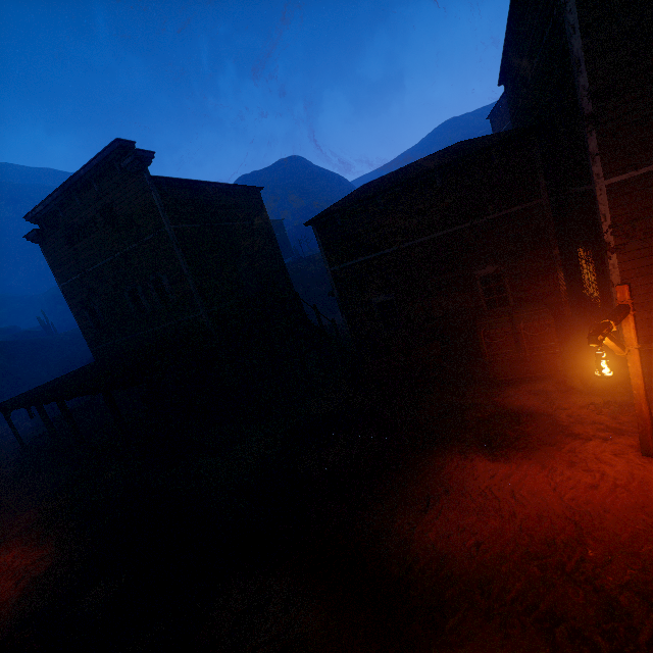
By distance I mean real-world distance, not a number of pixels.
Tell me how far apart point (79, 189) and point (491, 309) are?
1925 centimetres

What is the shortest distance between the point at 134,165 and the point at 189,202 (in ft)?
8.35

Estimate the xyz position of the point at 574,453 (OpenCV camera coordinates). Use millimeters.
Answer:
(5181, 2649, 6809)

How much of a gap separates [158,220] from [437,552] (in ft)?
50.5

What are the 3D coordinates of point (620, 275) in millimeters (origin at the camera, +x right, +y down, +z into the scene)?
(7058, -1211, 7828)

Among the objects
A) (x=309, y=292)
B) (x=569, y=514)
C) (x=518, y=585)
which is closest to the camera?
(x=518, y=585)

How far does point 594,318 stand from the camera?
10.2 m

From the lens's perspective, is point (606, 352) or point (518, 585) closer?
point (518, 585)

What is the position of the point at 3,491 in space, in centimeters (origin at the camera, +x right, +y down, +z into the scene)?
(-1569, 801, 1587)

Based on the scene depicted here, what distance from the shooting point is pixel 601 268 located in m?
8.45

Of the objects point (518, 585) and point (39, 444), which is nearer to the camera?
point (518, 585)

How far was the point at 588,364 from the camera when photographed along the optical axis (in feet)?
29.6

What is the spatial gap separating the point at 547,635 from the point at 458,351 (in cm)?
956

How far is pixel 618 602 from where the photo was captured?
428cm

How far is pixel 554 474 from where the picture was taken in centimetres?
646

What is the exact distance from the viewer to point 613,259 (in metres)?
7.77

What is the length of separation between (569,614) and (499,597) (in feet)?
2.76

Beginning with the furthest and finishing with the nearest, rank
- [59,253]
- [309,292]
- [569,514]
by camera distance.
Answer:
[309,292] > [59,253] > [569,514]

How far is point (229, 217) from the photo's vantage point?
17844mm

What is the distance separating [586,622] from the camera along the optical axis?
13.7ft

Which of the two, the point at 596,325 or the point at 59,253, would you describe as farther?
the point at 59,253

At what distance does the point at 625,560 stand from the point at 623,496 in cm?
128

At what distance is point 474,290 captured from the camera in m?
11.9
